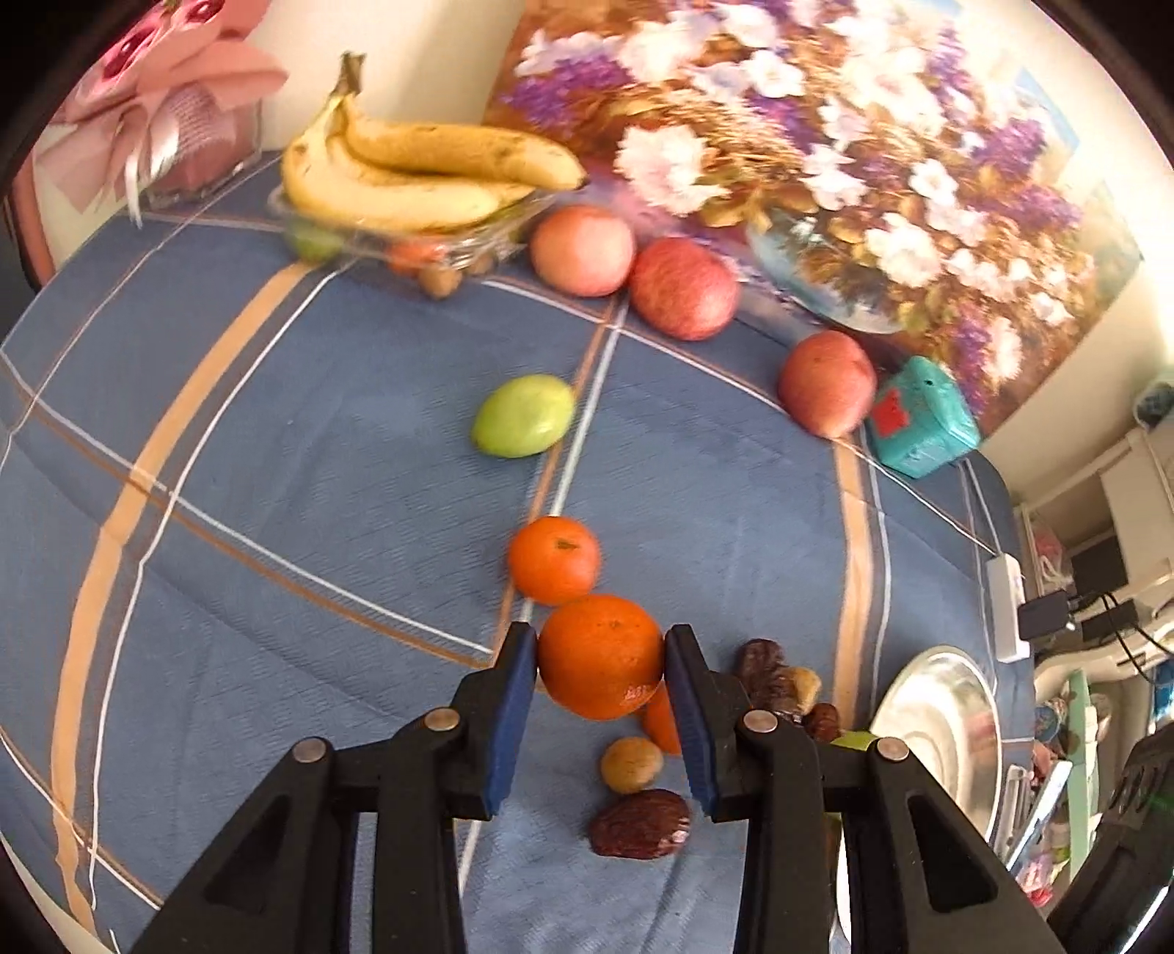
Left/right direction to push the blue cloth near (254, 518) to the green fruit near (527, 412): right.
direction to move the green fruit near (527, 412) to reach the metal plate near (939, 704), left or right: right
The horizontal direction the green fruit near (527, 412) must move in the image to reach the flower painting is right.
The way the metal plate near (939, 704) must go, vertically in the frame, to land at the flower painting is up.
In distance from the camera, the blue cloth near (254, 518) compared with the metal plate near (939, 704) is closer.
